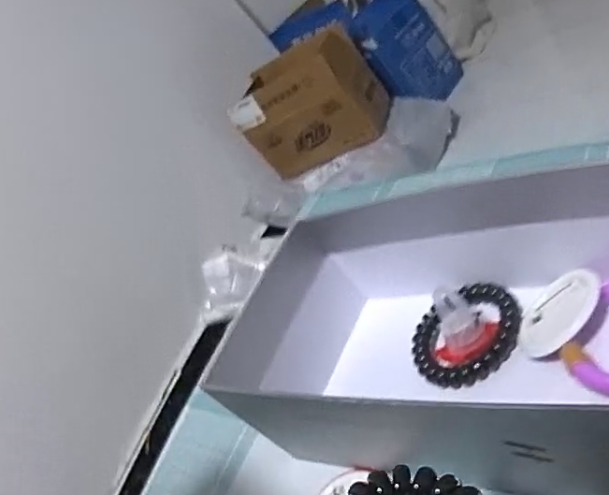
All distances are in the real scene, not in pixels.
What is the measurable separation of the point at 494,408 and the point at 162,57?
48.37 inches

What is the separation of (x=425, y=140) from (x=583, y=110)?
331 mm

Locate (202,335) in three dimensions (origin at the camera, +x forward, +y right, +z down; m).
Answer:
(1.206, -0.218, 0.178)

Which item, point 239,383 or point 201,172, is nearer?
point 239,383

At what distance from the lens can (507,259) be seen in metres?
0.232

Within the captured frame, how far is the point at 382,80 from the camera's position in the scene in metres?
1.303

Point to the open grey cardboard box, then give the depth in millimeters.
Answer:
(504, 451), 150 millimeters

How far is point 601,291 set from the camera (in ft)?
0.665

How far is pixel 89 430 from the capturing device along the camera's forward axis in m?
1.039

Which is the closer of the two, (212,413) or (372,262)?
(372,262)

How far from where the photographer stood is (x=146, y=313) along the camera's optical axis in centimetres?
114.9

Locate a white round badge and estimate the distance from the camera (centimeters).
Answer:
(565, 315), 19.9 centimeters

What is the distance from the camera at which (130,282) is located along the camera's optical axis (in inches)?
44.55

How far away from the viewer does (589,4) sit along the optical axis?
137.5cm

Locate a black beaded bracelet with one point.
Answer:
(467,336)

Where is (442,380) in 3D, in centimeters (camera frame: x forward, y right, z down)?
(22.9, 5.6, 5.4)

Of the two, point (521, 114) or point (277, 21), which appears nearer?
point (521, 114)

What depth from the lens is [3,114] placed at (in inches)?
38.55

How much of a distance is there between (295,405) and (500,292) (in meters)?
0.104

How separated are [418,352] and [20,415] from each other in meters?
0.950
